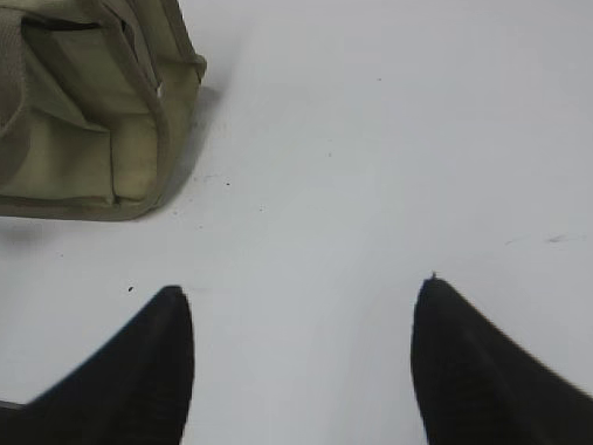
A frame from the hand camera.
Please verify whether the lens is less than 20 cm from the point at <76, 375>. Yes
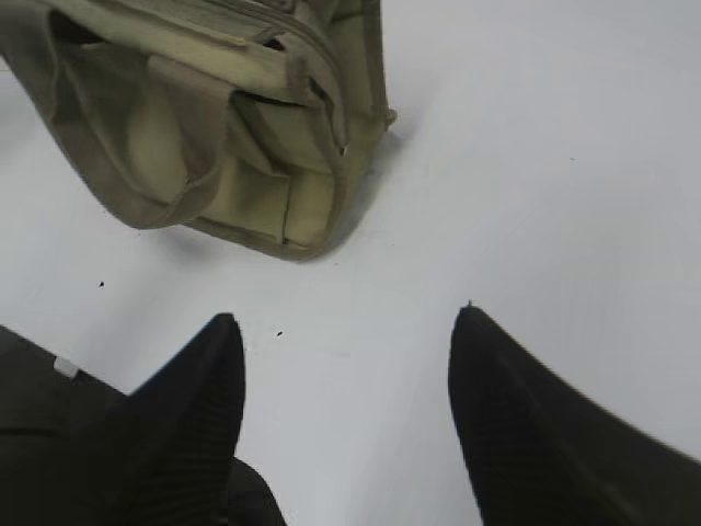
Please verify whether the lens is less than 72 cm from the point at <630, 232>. Yes
